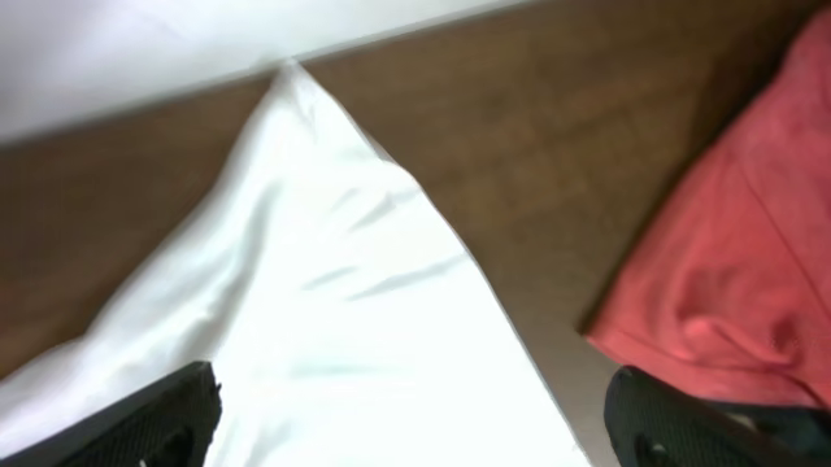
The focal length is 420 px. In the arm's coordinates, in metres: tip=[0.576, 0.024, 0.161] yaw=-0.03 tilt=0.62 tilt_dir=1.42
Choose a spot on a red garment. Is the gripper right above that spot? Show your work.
Red garment: pixel (714, 318)
Where the gripper would land: (390, 339)
Gap right in the image ≈ 0.205 m
Gap up in the image ≈ 0.013 m
Image right, in the arm's axes = (cos(yaw), sin(yaw)) = (cos(-0.03), sin(-0.03)) = (1.000, -0.030)
Image up, in the arm's axes = (-sin(yaw), cos(yaw)) = (0.030, 1.000)
Move = gap right × image right + gap up × image up = 0.205 × (1.000, -0.030) + 0.013 × (0.030, 1.000) = (0.205, 0.007) m
New position = tip + move = (0.576, 0.024) + (0.205, 0.007) = (0.781, 0.031) m
Length of the move = √(0.205² + 0.007²) = 0.205 m
Lined up (within 0.02 m)? 0.205 ≥ 0.02, so no
